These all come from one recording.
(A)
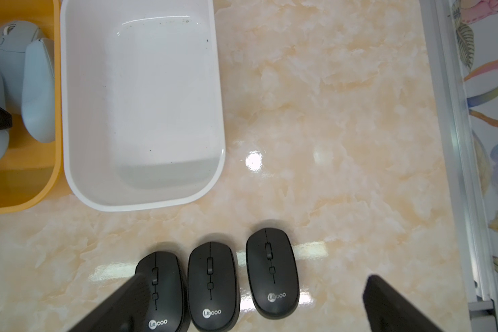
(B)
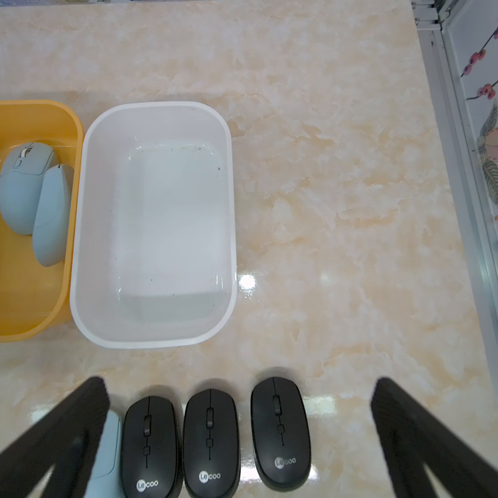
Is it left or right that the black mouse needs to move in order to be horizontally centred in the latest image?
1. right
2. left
1.

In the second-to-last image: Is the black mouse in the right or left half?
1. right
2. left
2.

